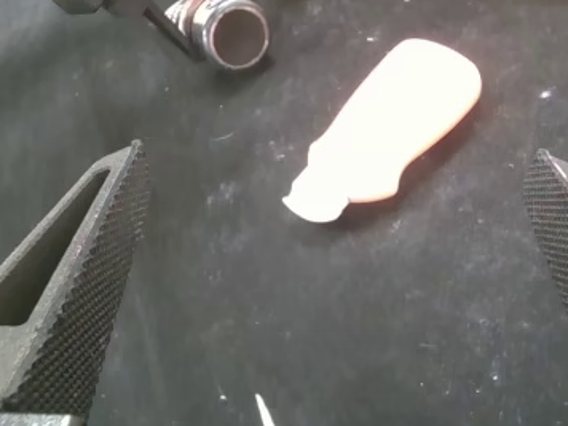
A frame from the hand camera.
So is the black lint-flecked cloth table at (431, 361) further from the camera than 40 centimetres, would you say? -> No
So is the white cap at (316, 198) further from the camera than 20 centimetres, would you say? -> Yes
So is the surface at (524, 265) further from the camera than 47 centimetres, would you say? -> No
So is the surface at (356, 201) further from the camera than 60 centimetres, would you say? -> No
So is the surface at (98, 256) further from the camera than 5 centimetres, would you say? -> Yes
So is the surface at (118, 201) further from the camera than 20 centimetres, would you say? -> No
